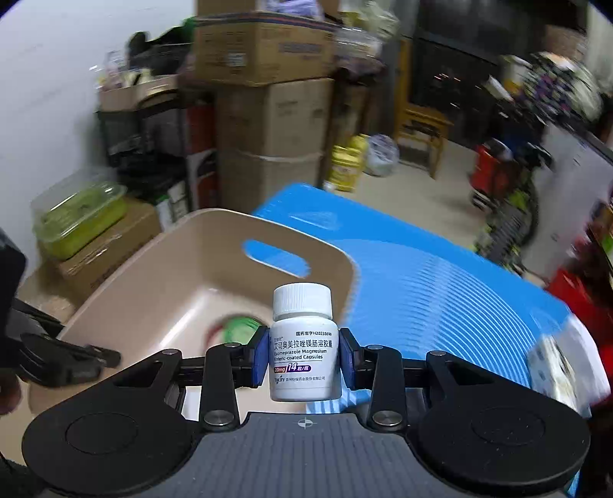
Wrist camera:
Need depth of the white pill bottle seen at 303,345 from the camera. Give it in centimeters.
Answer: 12.2 centimeters.
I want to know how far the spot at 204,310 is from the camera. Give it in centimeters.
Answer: 35.8 centimeters.
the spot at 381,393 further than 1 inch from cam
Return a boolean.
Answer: True
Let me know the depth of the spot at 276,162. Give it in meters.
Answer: 0.975 meters.
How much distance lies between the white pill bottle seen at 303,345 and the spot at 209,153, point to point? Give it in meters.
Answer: 1.109 meters.
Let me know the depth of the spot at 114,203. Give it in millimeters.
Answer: 783 millimeters.
